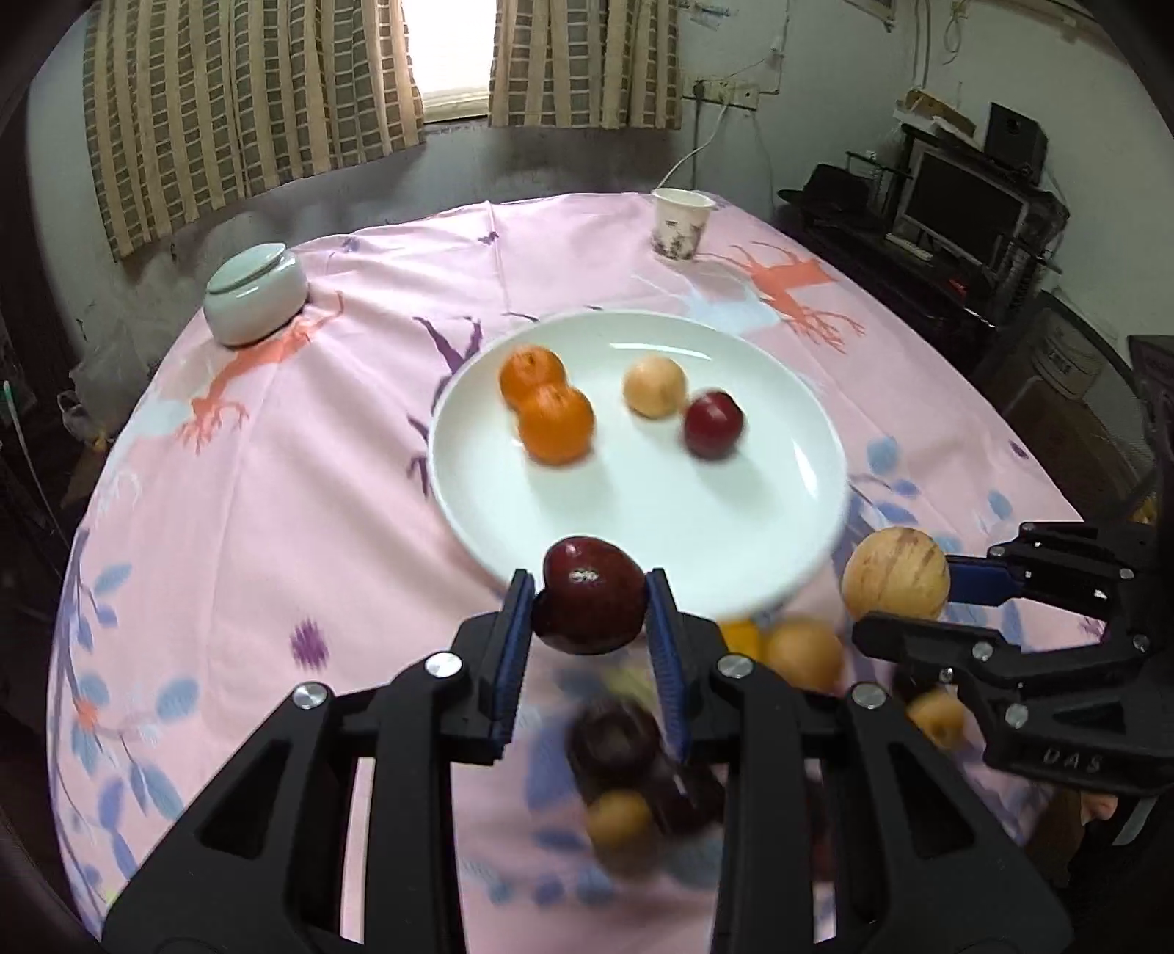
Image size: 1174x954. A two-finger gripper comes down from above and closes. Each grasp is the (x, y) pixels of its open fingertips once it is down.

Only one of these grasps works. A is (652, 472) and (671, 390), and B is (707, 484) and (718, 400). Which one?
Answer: B

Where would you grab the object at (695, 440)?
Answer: [[667, 432], [749, 439]]

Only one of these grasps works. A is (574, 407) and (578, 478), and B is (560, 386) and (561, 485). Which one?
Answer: A

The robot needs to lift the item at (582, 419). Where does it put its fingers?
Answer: [[487, 454], [625, 432]]

